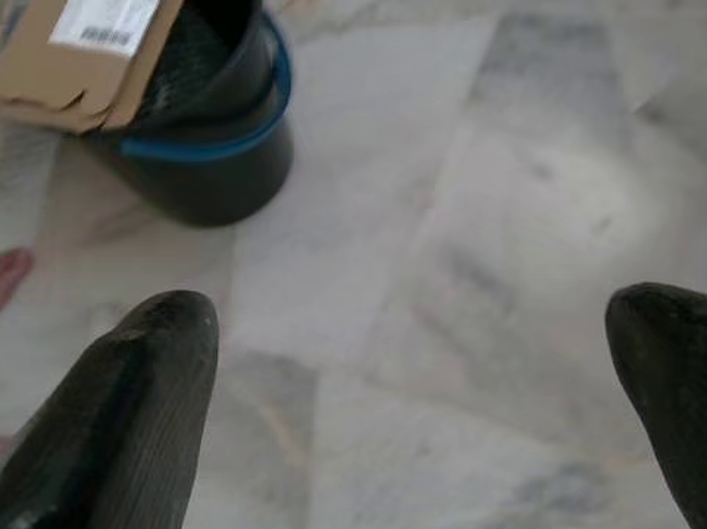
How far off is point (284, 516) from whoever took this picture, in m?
0.717
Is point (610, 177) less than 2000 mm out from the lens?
Yep.
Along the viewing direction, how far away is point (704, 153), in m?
0.853
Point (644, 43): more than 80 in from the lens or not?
Nope.
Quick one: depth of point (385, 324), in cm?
78.3
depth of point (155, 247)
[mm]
871
